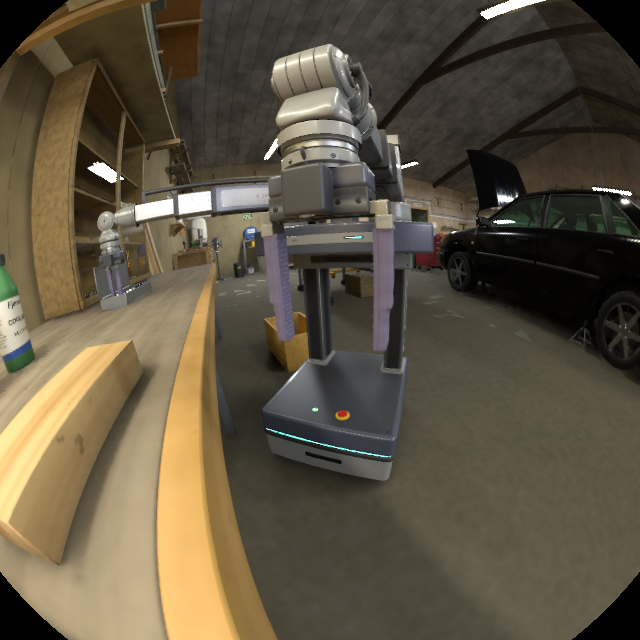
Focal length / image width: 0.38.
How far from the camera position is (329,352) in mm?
1176

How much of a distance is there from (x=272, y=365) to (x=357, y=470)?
105.8cm

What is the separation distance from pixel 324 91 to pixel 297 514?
0.974 meters

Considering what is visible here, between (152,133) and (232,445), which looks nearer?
(232,445)

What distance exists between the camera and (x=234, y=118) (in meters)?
4.180

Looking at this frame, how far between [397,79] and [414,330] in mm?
5953

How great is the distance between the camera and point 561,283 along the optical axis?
1.507 meters

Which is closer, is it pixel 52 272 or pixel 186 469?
pixel 186 469

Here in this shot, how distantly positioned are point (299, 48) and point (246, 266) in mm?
5609

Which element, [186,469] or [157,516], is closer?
[157,516]

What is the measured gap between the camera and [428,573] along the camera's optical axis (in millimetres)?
374

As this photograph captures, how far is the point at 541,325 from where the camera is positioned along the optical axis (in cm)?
193.4

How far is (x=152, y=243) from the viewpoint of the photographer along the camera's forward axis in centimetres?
206.4

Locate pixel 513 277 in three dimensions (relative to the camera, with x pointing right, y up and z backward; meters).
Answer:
(2.240, 0.492, -2.195)

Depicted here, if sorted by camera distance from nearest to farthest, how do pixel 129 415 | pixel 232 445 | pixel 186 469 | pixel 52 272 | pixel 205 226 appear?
pixel 186 469 → pixel 129 415 → pixel 52 272 → pixel 232 445 → pixel 205 226

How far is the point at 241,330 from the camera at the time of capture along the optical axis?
7.803ft

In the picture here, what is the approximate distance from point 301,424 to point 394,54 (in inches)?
255.11

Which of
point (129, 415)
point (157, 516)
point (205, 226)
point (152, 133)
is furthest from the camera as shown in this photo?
point (205, 226)

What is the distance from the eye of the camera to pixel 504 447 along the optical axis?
75.7cm

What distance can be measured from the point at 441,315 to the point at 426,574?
244.9 centimetres

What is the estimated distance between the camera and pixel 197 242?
509.1 centimetres

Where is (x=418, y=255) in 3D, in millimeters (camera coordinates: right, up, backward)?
(2528, 1655, -5808)

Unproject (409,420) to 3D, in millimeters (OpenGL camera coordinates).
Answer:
(428, -480, -1053)
